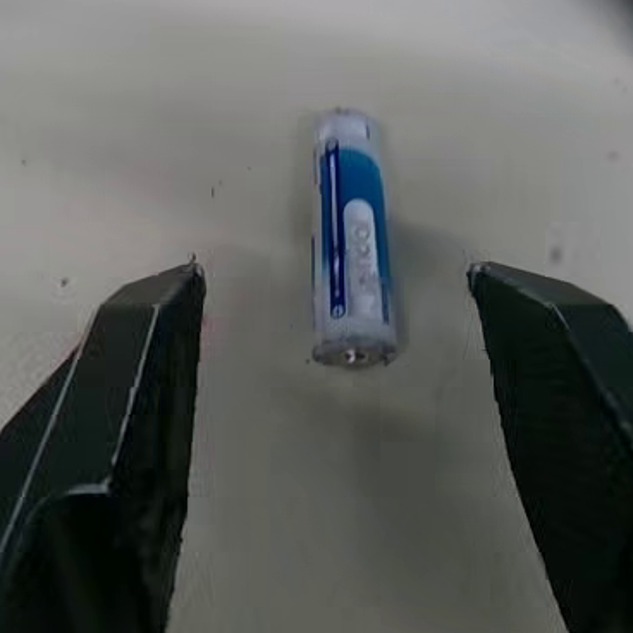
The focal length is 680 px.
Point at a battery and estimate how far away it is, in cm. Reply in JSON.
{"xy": [351, 279], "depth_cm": 10.9}
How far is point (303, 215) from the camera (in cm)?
12.9
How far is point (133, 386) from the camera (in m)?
0.066
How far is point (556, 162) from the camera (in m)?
0.131
